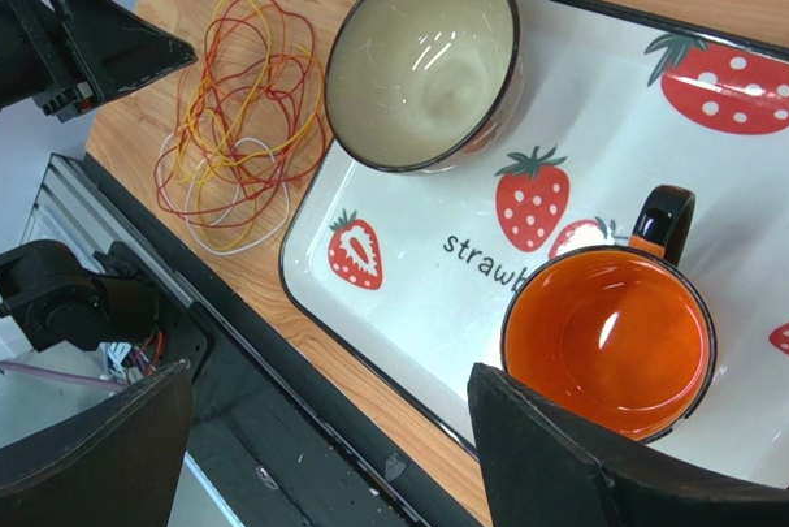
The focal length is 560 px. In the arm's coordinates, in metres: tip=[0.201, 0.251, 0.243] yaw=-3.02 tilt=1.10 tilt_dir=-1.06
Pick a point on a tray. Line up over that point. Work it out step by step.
Tray: at (785, 168)
Going straight down, the gripper lands at: (549, 366)
Error right in the picture ~ 0.110 m
Error up in the picture ~ 0.097 m
Picture right, in the arm's axes = (cos(yaw), sin(yaw)) = (cos(-3.02), sin(-3.02)) = (-0.993, -0.121)
Picture up, in the arm's axes = (-sin(yaw), cos(yaw)) = (0.121, -0.993)
Move = error right * picture right + error up * picture up = 0.110 * (-0.993, -0.121) + 0.097 * (0.121, -0.993) = (-0.097, -0.110) m
Goal = tip + move = (0.201, 0.251) + (-0.097, -0.110) = (0.104, 0.141) m
Distance to move = sqrt((-0.097)**2 + (-0.110)**2) = 0.147 m
Already lined up (within 0.02 m)? 0.147 >= 0.02, so no
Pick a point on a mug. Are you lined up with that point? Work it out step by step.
Mug: at (608, 328)
Going straight down, the gripper lands at: (549, 366)
Error right in the picture ~ 0.026 m
Error up in the picture ~ 0.021 m
Picture right, in the arm's axes = (cos(yaw), sin(yaw)) = (cos(-3.02), sin(-3.02)) = (-0.993, -0.121)
Picture up, in the arm's axes = (-sin(yaw), cos(yaw)) = (0.121, -0.993)
Move = error right * picture right + error up * picture up = 0.026 * (-0.993, -0.121) + 0.021 * (0.121, -0.993) = (-0.023, -0.024) m
Goal = tip + move = (0.201, 0.251) + (-0.023, -0.024) = (0.178, 0.227) m
Distance to move = sqrt((-0.023)**2 + (-0.024)**2) = 0.033 m
Lined up (within 0.02 m)? 0.033 >= 0.02, so no
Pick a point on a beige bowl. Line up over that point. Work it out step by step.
Beige bowl: at (424, 68)
Going straight down, the gripper lands at: (549, 366)
Error right in the picture ~ -0.076 m
Error up in the picture ~ 0.201 m
Picture right, in the arm's axes = (cos(yaw), sin(yaw)) = (cos(-3.02), sin(-3.02)) = (-0.993, -0.121)
Picture up, in the arm's axes = (-sin(yaw), cos(yaw)) = (0.121, -0.993)
Move = error right * picture right + error up * picture up = -0.076 * (-0.993, -0.121) + 0.201 * (0.121, -0.993) = (0.100, -0.190) m
Goal = tip + move = (0.201, 0.251) + (0.100, -0.190) = (0.301, 0.061) m
Distance to move = sqrt(0.100**2 + (-0.190)**2) = 0.215 m
Already lined up (within 0.02 m)? 0.215 >= 0.02, so no
